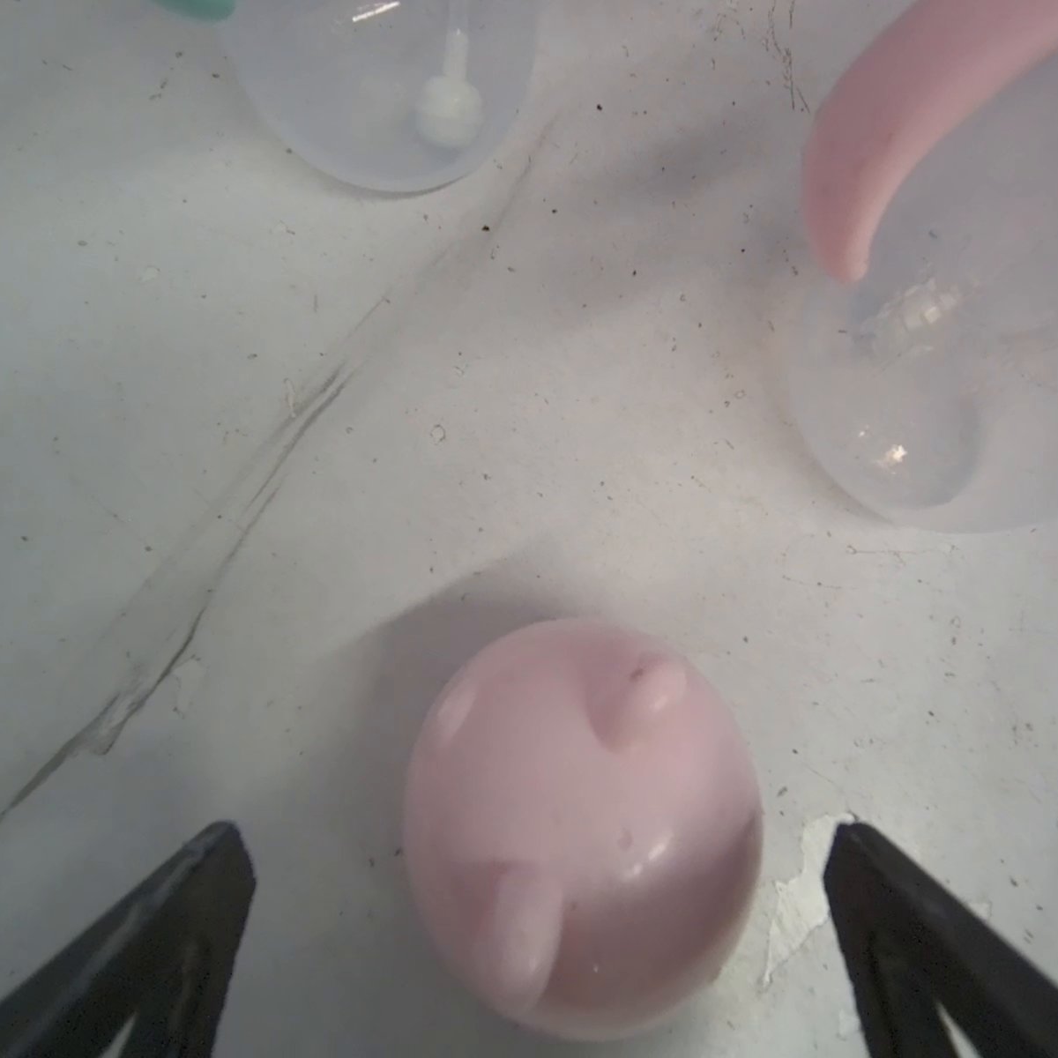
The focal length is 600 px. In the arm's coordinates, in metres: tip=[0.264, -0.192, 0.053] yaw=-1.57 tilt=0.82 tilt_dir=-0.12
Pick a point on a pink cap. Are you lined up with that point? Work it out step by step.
Pink cap: at (578, 823)
Where the gripper would land if lowered straight down: (550, 858)
Offset right in the image ≈ 0.003 m
Offset up in the image ≈ 0.006 m
Image right, in the arm's axes = (cos(yaw), sin(yaw)) = (cos(-1.57), sin(-1.57)) = (0.001, -1.000)
Image up, in the arm's axes = (-sin(yaw), cos(yaw)) = (1.000, 0.001)
Move = offset right · image right + offset up · image up = 0.003 · (0.001, -1.000) + 0.006 · (1.000, 0.001) = (0.006, -0.003) m
Goal = tip + move = (0.264, -0.192) + (0.006, -0.003) = (0.270, -0.195) m
Length of the move = √(0.006² + (-0.003)²) = 0.007 m
Lined up (within 0.02 m)? 0.007 < 0.02, so yes
